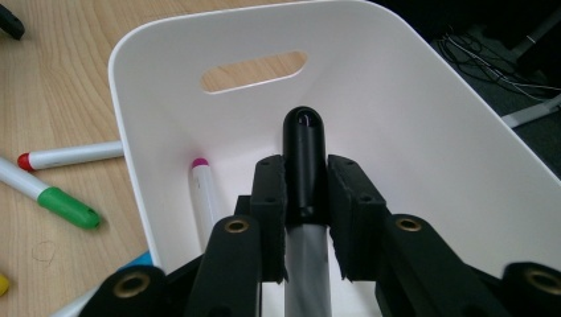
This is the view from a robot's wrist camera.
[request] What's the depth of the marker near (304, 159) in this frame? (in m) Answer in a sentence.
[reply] The marker near (304, 159) sits about 0.10 m away.
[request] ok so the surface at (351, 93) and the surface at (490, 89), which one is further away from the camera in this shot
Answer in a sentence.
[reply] My answer is the surface at (490, 89).
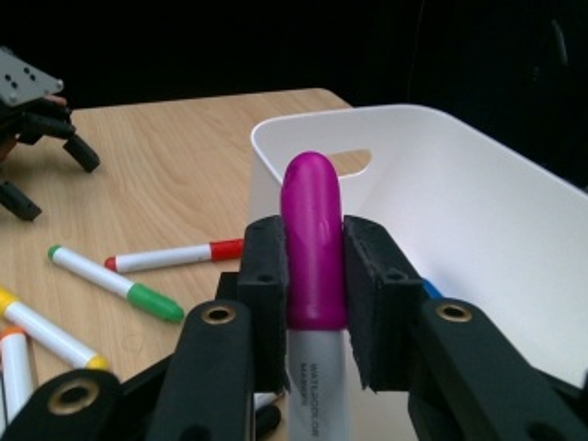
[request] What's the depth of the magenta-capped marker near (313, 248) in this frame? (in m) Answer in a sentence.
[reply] The magenta-capped marker near (313, 248) sits about 0.10 m away.
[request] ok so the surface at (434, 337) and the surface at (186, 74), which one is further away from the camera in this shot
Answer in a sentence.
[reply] My answer is the surface at (186, 74).
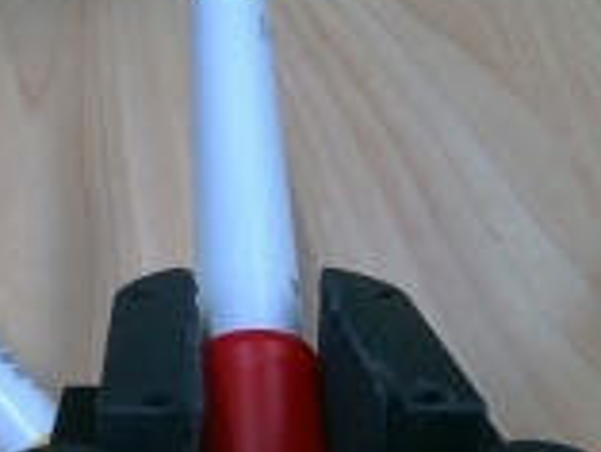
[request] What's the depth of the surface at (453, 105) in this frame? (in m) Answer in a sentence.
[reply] The surface at (453, 105) sits about 0.23 m away.
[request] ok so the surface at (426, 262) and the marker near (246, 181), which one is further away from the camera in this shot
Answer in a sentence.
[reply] My answer is the surface at (426, 262).
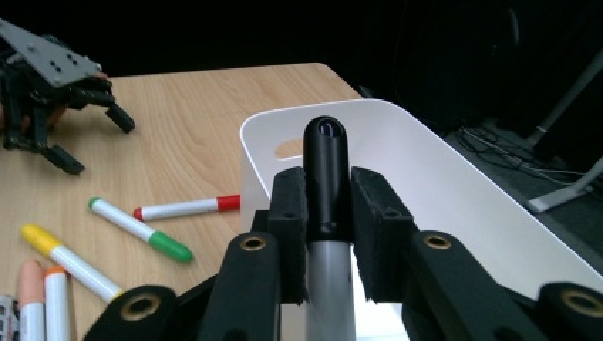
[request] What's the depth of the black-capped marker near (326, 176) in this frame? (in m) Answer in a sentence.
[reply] The black-capped marker near (326, 176) sits about 0.10 m away.
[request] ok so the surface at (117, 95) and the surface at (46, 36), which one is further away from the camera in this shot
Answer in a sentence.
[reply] My answer is the surface at (117, 95).
